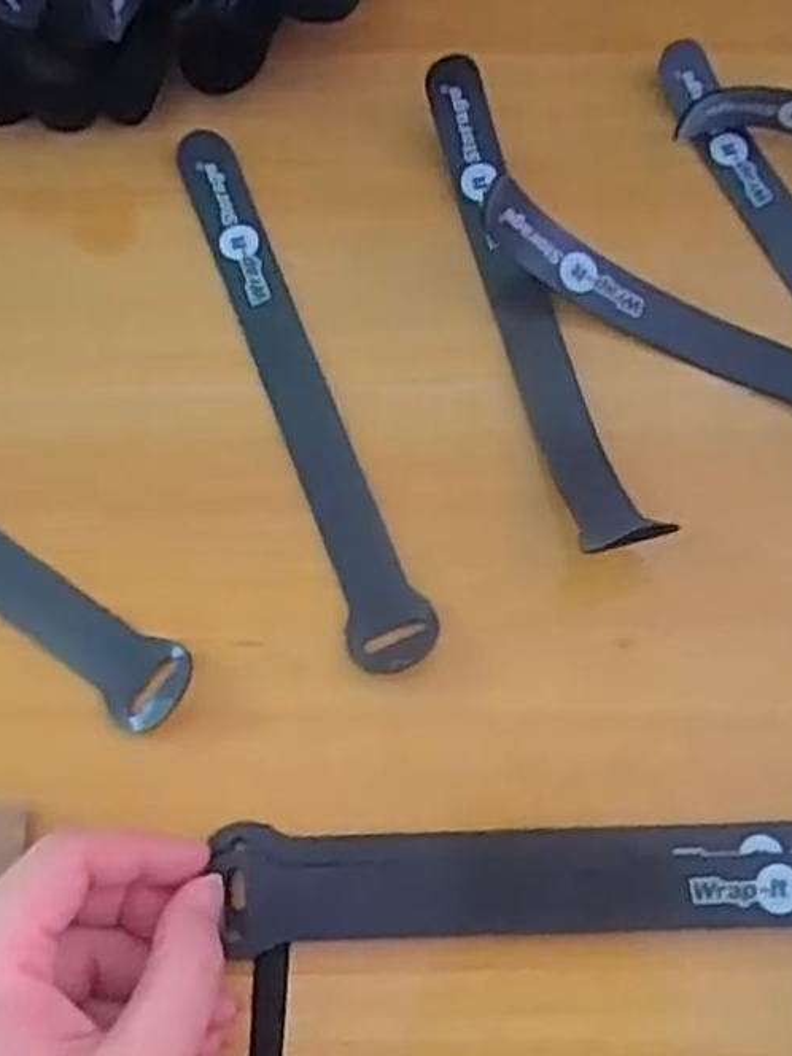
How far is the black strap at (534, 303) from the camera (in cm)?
35.3
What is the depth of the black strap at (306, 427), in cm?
35.0
